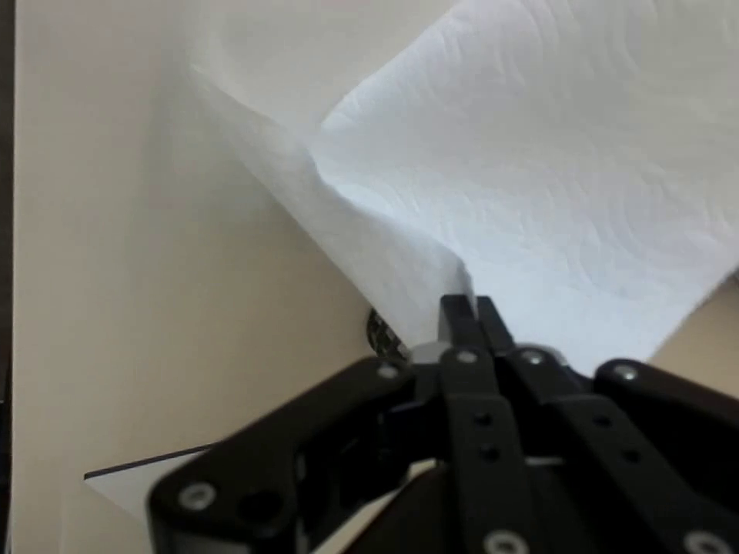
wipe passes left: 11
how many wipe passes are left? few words 11 wipe passes
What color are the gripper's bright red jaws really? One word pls Black
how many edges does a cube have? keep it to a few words 12 edges
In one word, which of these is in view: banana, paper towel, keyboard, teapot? Towel
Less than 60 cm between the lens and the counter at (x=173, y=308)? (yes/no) yes
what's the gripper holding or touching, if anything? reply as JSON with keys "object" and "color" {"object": "paper towel", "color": "white"}
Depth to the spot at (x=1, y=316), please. about 147.8 cm
